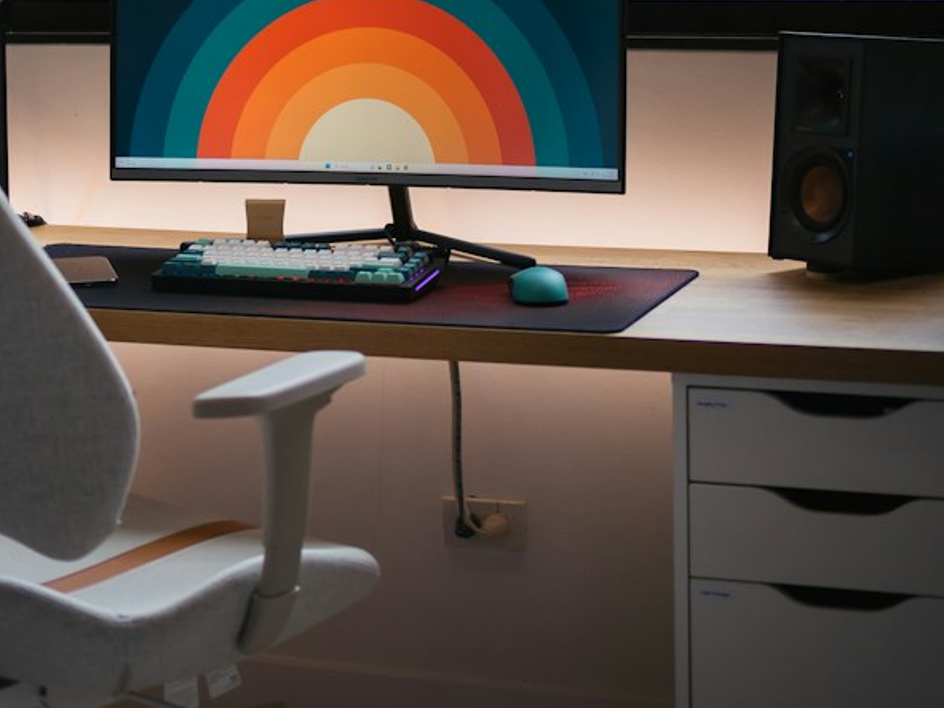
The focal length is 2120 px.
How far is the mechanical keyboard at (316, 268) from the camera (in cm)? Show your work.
Opposite edges: (157, 268), (445, 268)
Real size ≈ 35.1 cm
Size in the image = 445 - 157 = 288 px
Depth = focal length × real size / size in the image = 2120 × 35.1 / 288 = 258.4 cm
